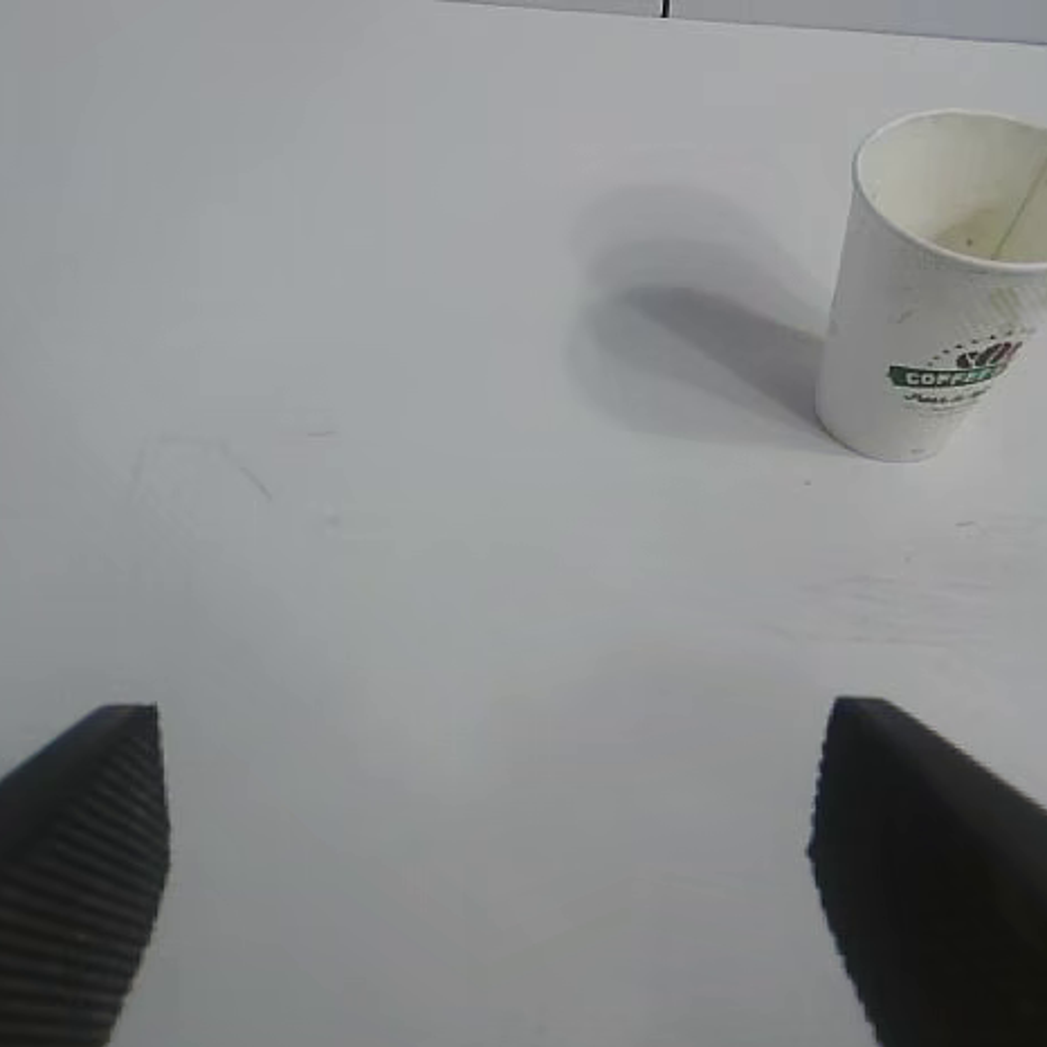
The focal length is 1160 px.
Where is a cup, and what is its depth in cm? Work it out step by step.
Pixel: (978, 219)
Edges: (817, 398), (1041, 129)
Apparent span = √((1041 - 817)² + (398 - 129)²) = 350 px
Real span ≈ 12.6 cm
Distance from the camera = focal length × real span / apparent span = 1160 × 12.6 / 350 = 41.8 cm
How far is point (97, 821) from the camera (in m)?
0.10
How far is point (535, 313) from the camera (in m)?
0.52
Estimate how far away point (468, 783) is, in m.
0.38
